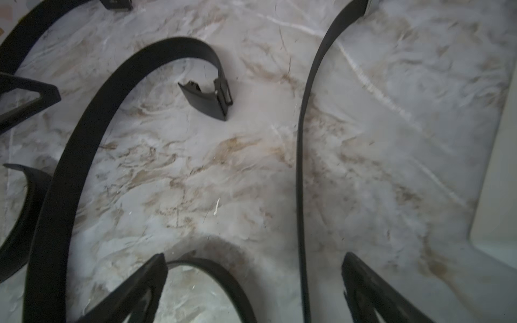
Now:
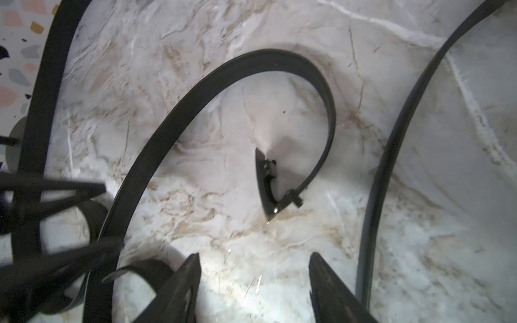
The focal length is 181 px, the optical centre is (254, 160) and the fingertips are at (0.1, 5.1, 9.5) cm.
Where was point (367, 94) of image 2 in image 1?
[293, 63]
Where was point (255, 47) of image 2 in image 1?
[214, 40]
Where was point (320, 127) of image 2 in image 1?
[264, 85]
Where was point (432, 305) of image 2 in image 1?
[350, 185]
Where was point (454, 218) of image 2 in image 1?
[355, 127]
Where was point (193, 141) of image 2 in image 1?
[158, 105]
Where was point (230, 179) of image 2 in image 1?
[191, 128]
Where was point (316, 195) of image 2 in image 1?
[263, 128]
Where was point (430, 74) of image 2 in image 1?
[327, 48]
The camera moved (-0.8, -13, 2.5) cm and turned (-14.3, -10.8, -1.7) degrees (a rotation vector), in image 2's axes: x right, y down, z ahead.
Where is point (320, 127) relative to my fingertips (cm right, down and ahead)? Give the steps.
Same point in image 1: (264, 85)
Lens distortion: small
With the camera's turn undone = (264, 85) rotated by (14.3, 10.8, 1.7) degrees = (307, 22)
Parallax in y = 22 - 127 = -105 px
Pixels from centre = 22 - 160 = -138 px
Depth = (focal length * move down - pixels from centre * move ahead) / parallax = (181 * (-13) - (-138) * 2.5) / (-105) = (-2353 - (-345)) / (-105) = -2008 / (-105) = 19.1 cm
Right of the camera ~ 7.0 cm
Down from the camera ~ -3.2 cm
From the fingertips = (right, down, depth) - fingertips = (7.0, -3.2, 19.1) - (0.1, 5.1, 9.5) = (6.9, -8.3, 9.6) cm
Would the fingertips close on that exact spot? no
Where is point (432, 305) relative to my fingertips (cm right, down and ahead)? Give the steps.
Same point in image 1: (350, 185)
Lens distortion: small
With the camera's turn undone = (350, 185) rotated by (14.3, 10.8, 1.7) degrees = (398, 144)
Parallax in y = 144 - 305 = -161 px
Pixels from centre = 144 - 160 = -16 px
Depth = (focal length * move down - pixels from centre * move ahead) / parallax = (181 * (-13) - (-16) * 2.5) / (-161) = (-2353 - (-40)) / (-161) = -2313 / (-161) = 14.4 cm
Right of the camera ~ 14.2 cm
Down from the camera ~ 10.8 cm
From the fingertips = (right, down, depth) - fingertips = (14.2, 10.8, 14.4) - (0.1, 5.1, 9.5) = (14.1, 5.7, 4.9) cm
Would the fingertips close on that exact spot? no
